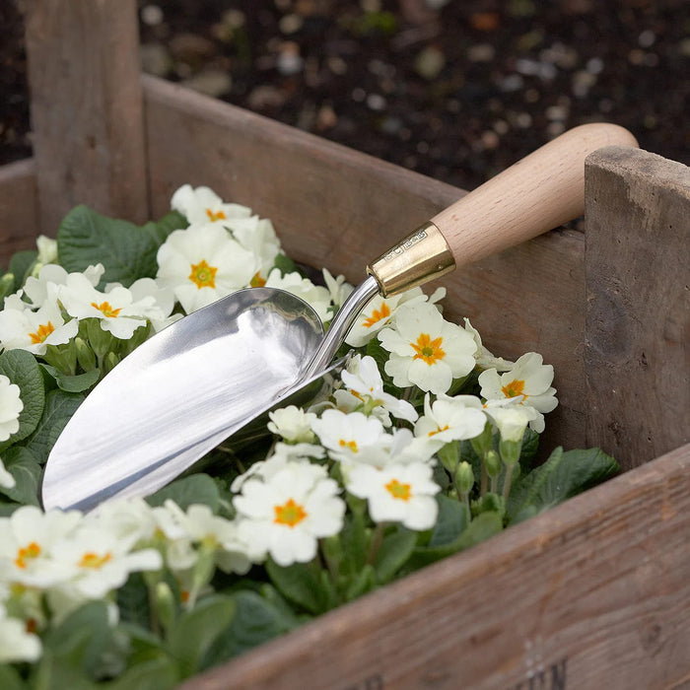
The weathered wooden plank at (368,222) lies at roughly 84.1 centimetres from the camera.
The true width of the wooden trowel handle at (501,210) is 3.1 centimetres.
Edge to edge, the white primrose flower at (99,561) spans 3.7 centimetres.
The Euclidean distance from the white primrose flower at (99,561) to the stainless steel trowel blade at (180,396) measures 16.7 centimetres.
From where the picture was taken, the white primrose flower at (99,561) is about 58.7 centimetres away.
